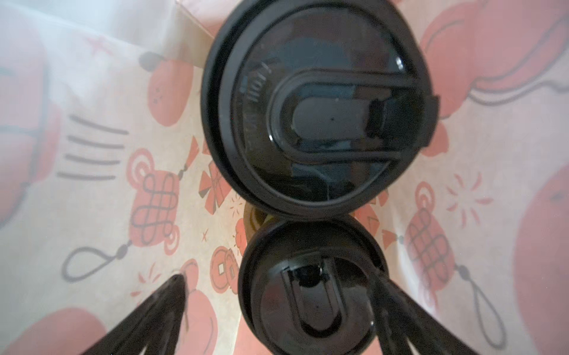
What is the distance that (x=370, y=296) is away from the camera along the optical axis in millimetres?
96

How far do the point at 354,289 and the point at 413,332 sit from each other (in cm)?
4.6

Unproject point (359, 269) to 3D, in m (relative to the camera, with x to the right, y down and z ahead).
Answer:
(0.046, 0.053, 0.111)

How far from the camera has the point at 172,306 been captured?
0.277 ft

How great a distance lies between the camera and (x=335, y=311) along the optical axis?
111 mm

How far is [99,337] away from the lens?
0.118m

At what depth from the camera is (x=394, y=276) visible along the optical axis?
0.190 meters

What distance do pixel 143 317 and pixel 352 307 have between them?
10.1 cm

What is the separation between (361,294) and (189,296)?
14.5 centimetres

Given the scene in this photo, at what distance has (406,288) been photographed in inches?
7.06

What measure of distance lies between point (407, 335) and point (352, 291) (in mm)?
42

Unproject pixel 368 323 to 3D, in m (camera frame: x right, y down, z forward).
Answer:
(0.052, 0.082, 0.112)

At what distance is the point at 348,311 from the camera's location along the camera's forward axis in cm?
11.1

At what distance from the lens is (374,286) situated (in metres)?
0.090

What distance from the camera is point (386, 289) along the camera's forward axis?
8.2cm

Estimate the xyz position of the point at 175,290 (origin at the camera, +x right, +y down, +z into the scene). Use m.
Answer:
(-0.044, 0.050, 0.087)
